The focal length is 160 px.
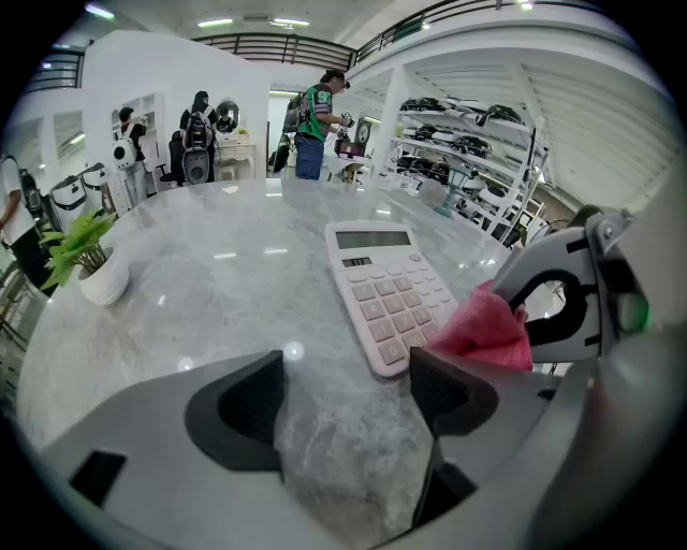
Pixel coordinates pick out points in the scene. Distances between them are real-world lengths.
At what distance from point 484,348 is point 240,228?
0.30m

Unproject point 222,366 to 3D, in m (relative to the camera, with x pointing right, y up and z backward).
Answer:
(-0.048, -0.036, -0.048)

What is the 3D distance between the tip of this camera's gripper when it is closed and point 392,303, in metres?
0.04

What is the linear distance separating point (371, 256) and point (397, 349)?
0.301ft

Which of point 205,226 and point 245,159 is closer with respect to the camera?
point 205,226

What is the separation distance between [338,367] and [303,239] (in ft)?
0.55

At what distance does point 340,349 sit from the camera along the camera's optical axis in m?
0.11

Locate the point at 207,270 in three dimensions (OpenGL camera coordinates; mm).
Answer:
(-146, 3, -139)

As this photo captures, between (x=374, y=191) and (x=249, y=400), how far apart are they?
1.973 ft

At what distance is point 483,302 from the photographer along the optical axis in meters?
0.08

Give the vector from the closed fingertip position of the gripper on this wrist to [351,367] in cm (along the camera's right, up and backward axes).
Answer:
(-0.5, -1.3, 0.6)

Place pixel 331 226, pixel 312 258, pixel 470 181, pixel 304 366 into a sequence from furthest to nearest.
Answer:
pixel 470 181, pixel 312 258, pixel 331 226, pixel 304 366

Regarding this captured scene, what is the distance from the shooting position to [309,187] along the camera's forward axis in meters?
0.42

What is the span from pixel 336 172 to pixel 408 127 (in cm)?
141.0

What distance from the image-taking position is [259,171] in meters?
2.43

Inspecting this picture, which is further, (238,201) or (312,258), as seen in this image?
(238,201)

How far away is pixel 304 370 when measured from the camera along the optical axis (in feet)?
0.32

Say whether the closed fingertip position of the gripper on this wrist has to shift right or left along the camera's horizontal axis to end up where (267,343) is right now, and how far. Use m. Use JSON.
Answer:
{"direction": "left", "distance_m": 0.065}

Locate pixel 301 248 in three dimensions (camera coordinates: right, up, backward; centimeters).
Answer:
(-5.7, 3.1, -19.5)

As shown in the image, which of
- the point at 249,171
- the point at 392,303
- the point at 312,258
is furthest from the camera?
the point at 249,171

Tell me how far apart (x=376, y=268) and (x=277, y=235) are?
0.466ft

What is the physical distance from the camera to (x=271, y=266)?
0.16 m

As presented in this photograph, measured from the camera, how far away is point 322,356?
0.350 ft

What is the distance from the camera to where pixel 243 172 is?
2.21 meters

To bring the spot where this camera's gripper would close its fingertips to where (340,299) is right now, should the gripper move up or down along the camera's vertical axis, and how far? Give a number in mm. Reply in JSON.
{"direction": "up", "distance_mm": 29}

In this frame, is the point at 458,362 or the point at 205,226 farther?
the point at 205,226

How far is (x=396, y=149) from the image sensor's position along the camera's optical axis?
7.093 ft
